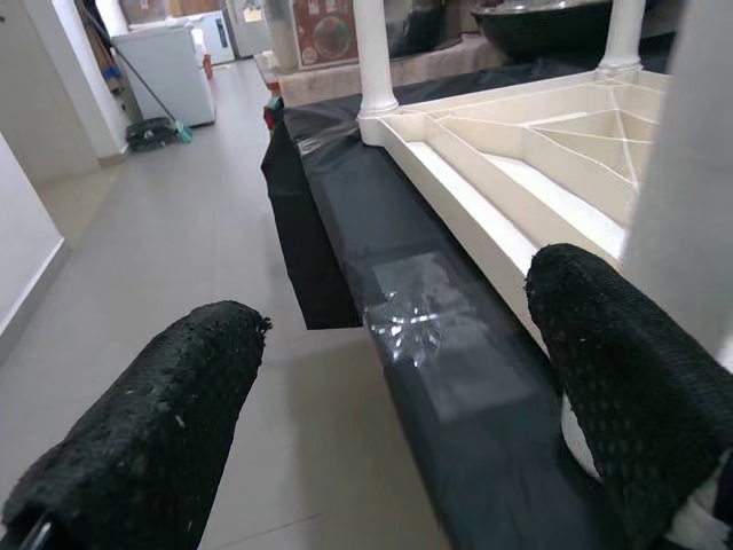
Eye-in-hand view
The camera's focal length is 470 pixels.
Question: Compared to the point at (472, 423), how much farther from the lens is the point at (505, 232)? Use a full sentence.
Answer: Compared with the point at (472, 423), the point at (505, 232) is farther from the lens by 13.9 cm.

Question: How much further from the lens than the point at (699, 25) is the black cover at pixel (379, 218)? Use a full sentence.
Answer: The depth offset of the black cover at pixel (379, 218) relative to the point at (699, 25) is 30.7 cm.

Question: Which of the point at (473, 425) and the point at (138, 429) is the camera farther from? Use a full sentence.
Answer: Of the point at (473, 425) and the point at (138, 429), the one farther from the camera is the point at (473, 425).

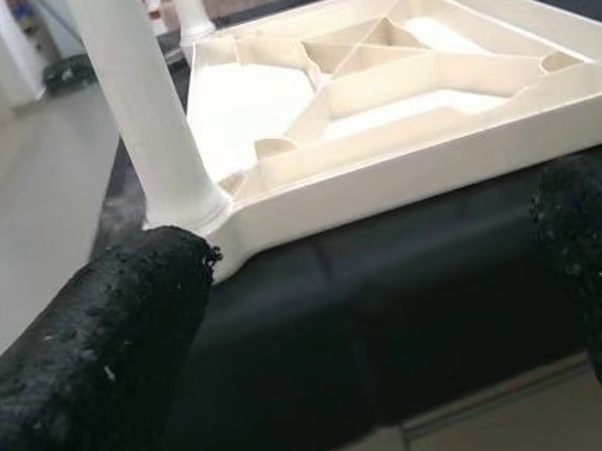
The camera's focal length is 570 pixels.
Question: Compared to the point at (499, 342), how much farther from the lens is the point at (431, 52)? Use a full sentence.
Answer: Compared with the point at (499, 342), the point at (431, 52) is farther from the lens by 13.9 cm.

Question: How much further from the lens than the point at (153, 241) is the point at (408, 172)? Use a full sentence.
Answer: The depth offset of the point at (408, 172) relative to the point at (153, 241) is 25.0 cm.

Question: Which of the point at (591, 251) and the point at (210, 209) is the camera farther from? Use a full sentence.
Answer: Of the point at (591, 251) and the point at (210, 209), the one farther from the camera is the point at (210, 209).

